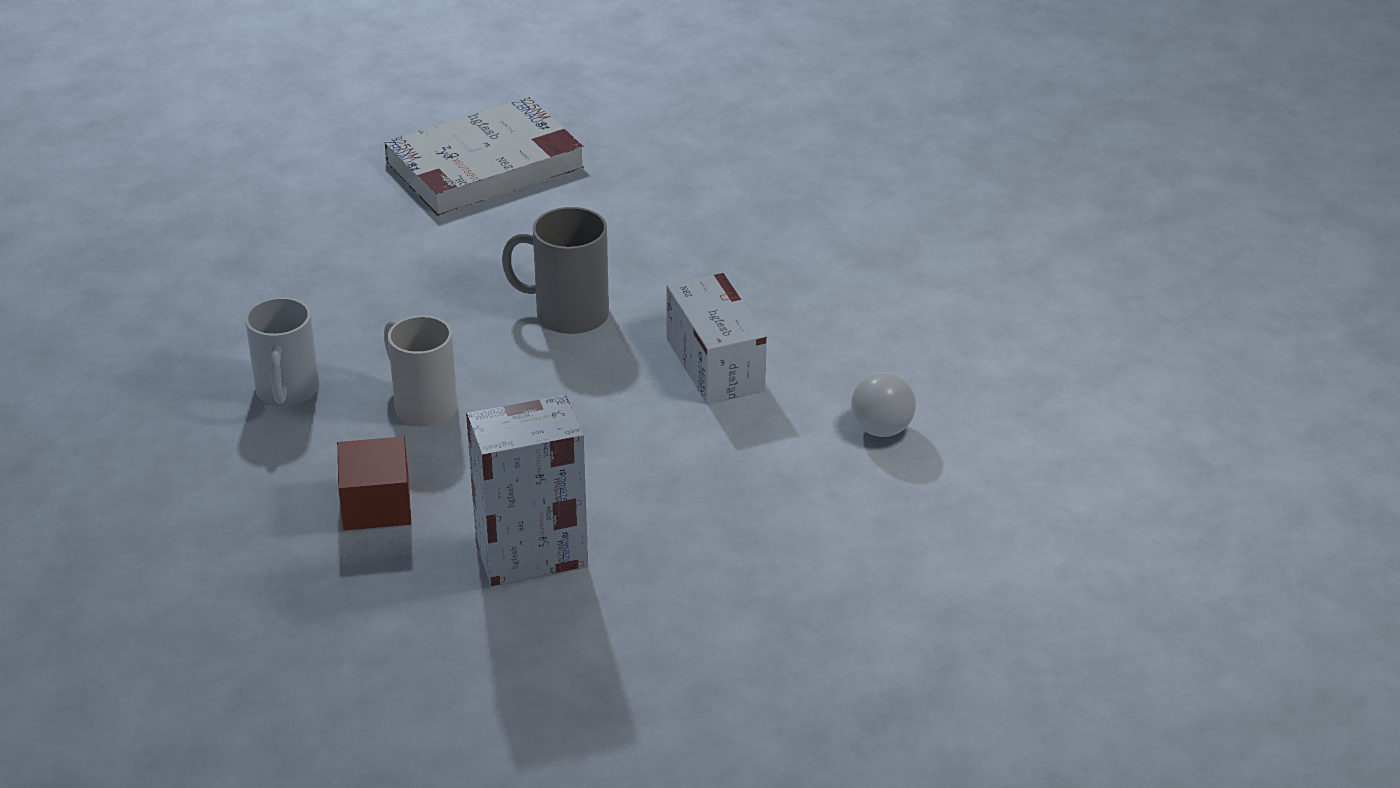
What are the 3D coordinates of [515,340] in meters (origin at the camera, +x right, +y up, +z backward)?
(-0.201, 0.058, -2.485)

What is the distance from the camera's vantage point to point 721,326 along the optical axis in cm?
238.5

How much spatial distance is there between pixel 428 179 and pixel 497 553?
67.6 cm

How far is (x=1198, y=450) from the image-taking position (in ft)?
7.68

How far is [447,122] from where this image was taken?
9.128ft

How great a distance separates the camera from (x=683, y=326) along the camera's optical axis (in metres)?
2.42

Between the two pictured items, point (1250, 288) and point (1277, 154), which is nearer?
point (1250, 288)

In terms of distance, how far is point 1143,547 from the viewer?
222.5 centimetres

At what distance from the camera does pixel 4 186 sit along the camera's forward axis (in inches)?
107.15

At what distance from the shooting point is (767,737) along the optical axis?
2025 millimetres

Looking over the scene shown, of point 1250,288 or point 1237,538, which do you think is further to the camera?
point 1250,288

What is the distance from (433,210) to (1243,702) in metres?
1.13

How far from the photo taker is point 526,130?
276.8cm

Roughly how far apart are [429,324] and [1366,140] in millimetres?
1215

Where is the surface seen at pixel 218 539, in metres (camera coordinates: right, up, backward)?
(-0.469, -0.142, -2.228)

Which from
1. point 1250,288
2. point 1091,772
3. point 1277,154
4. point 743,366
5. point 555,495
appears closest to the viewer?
point 1091,772

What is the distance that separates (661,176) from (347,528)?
708 millimetres
